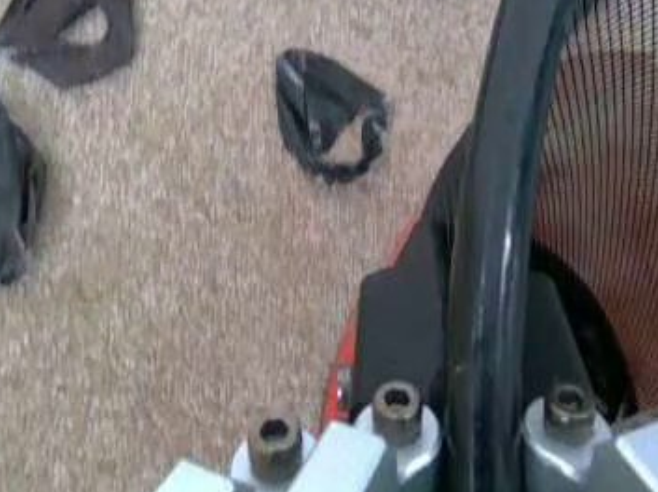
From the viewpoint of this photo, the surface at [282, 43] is 349mm away.
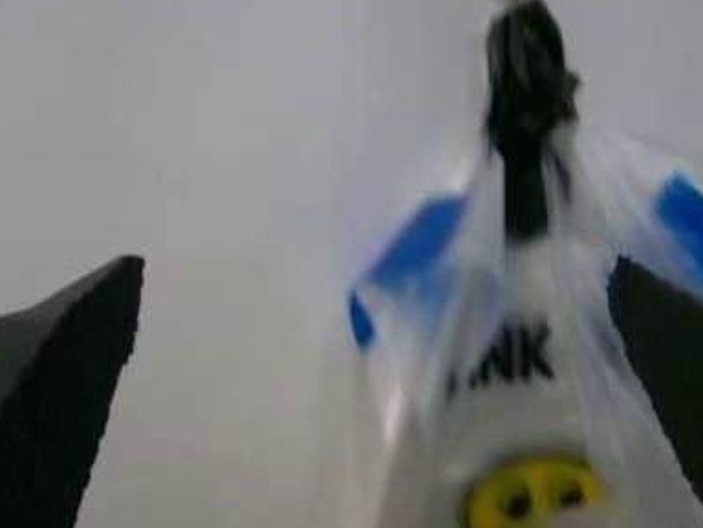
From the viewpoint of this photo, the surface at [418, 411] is 329mm away.
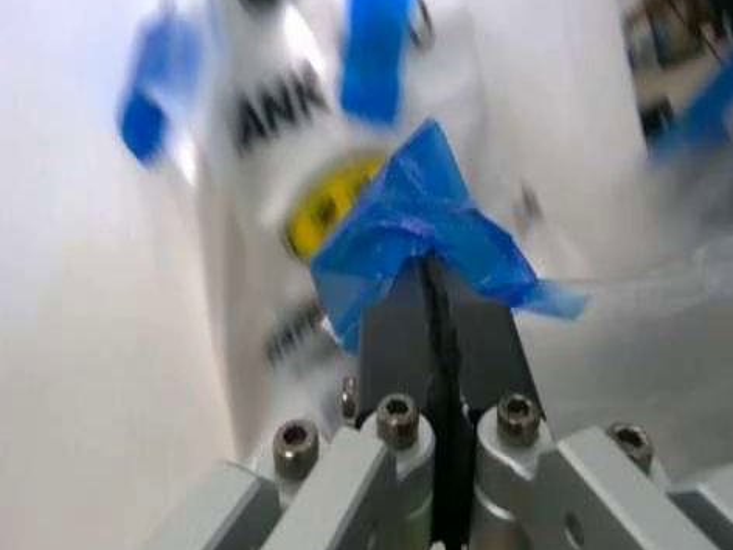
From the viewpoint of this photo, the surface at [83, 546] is 361mm away.
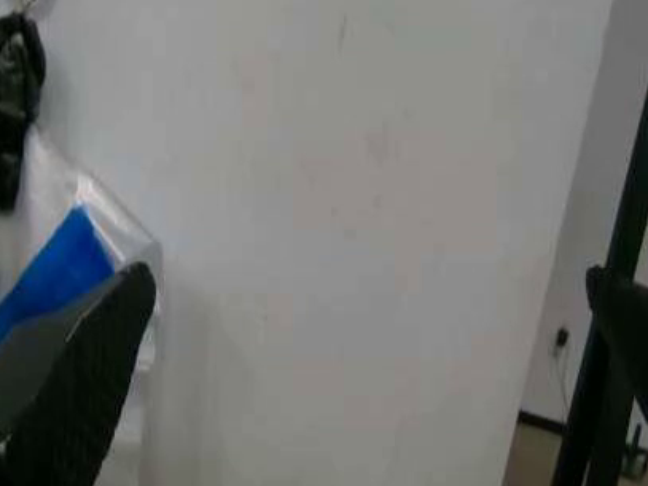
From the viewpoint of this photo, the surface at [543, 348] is 2596mm away.
